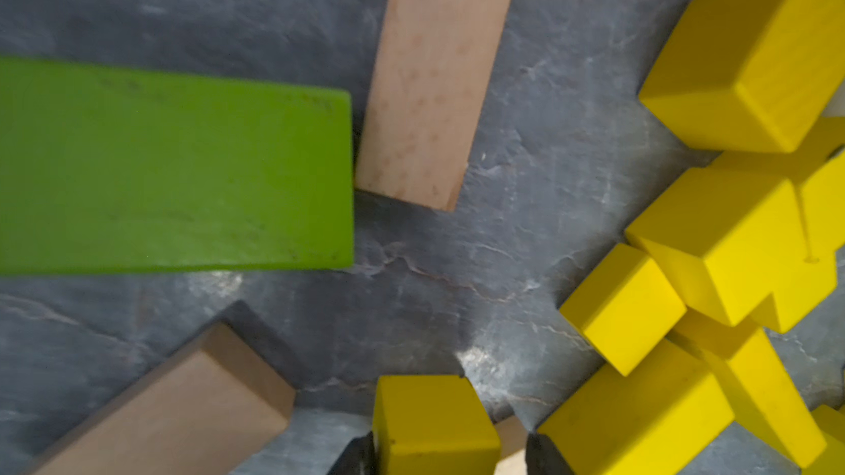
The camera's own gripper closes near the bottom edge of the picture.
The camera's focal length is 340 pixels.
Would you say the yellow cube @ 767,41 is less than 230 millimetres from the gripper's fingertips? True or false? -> true
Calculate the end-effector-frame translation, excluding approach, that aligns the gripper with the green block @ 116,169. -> Go 49 millimetres left and 77 millimetres up.
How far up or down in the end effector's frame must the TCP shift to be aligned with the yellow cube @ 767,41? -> In the gripper's frame, the vertical correction needed to align with the yellow cube @ 767,41 is 95 millimetres up.
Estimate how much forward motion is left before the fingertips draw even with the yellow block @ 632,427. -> 15 millimetres more.
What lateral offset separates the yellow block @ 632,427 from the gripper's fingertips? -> Roughly 62 millimetres right for the yellow block @ 632,427.
